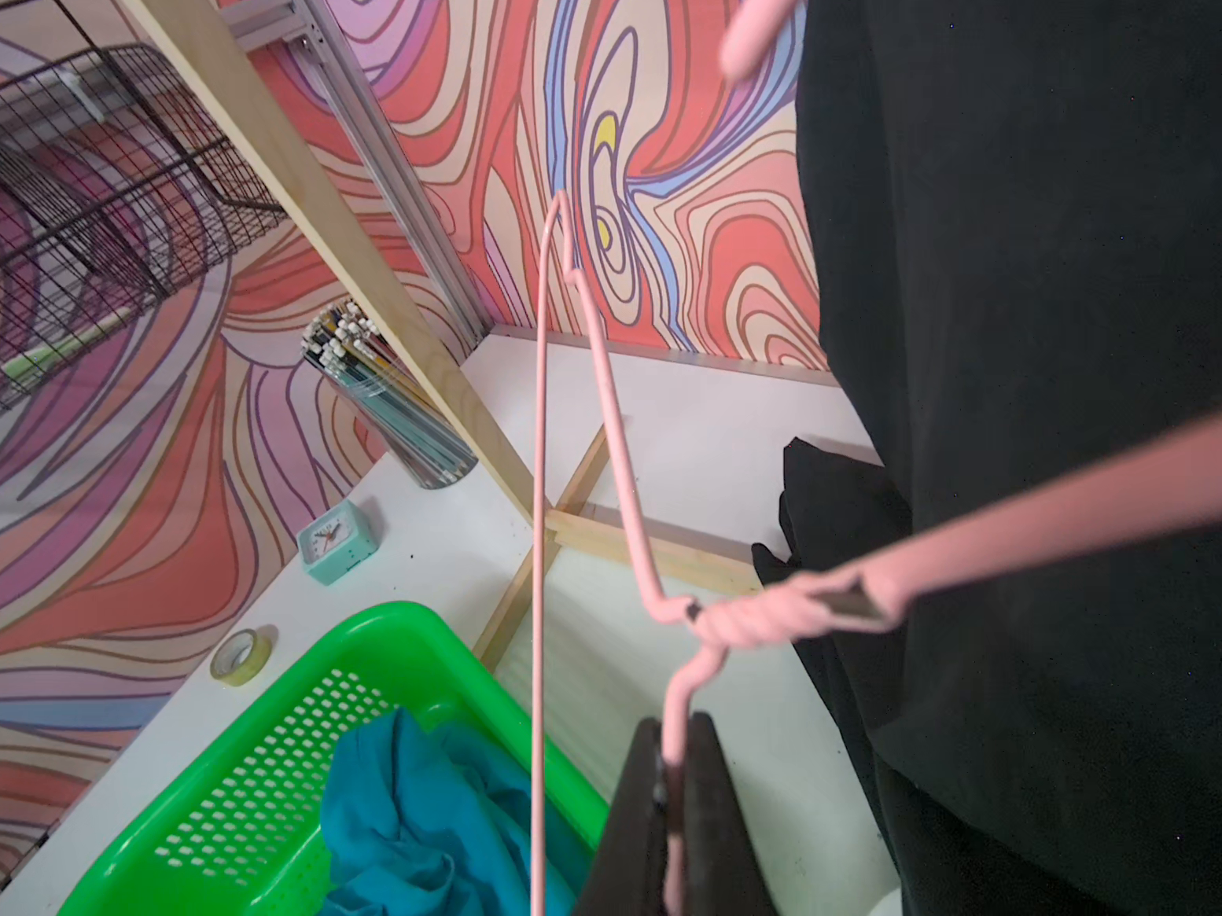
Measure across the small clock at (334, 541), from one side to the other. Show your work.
True size ~ 6.4 cm
Opposite edges: (318, 519), (352, 567)
Apparent size = sqrt((352 - 318)**2 + (567 - 519)**2) = 59 px
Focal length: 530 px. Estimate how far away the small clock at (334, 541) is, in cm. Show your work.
Distance from the camera = focal length * true size / apparent size = 530 * 6.4 / 59 = 57.5 cm
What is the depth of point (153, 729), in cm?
47.2
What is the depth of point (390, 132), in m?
0.622
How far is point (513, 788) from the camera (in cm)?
35.1
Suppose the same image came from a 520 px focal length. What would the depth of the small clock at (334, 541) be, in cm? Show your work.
Distance from the camera = focal length * true size / apparent size = 520 * 6.4 / 59 = 56.4 cm
